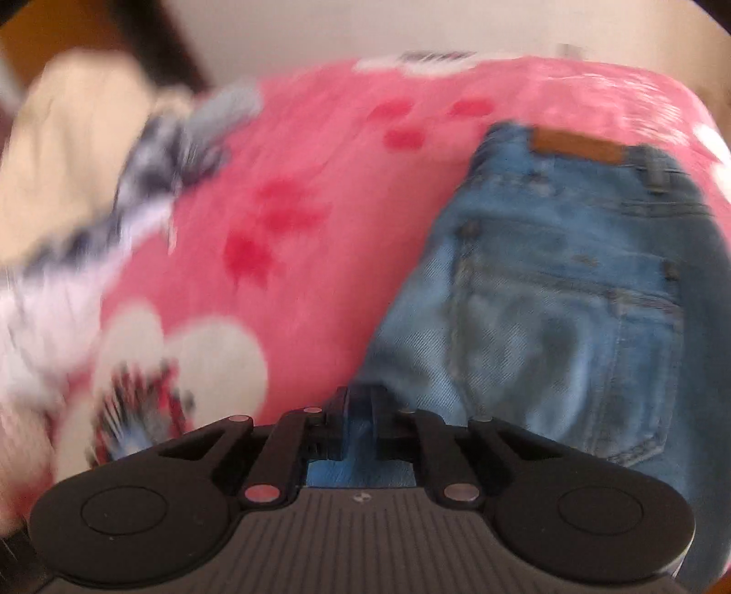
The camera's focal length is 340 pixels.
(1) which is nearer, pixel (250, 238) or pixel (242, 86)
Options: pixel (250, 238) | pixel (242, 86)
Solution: pixel (250, 238)
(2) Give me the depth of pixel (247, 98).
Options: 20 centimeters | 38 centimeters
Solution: 38 centimeters
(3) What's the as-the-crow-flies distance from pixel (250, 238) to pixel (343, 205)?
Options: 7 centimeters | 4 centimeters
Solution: 7 centimeters
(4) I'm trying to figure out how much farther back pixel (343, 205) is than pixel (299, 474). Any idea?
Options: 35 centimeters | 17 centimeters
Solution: 17 centimeters
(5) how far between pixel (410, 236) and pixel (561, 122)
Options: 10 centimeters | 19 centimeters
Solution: 19 centimeters
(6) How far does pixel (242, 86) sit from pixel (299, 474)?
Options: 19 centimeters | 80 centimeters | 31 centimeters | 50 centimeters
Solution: 50 centimeters
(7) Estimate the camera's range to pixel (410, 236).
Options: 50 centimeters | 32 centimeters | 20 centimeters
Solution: 20 centimeters
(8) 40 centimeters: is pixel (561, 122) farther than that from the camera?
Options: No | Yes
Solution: No
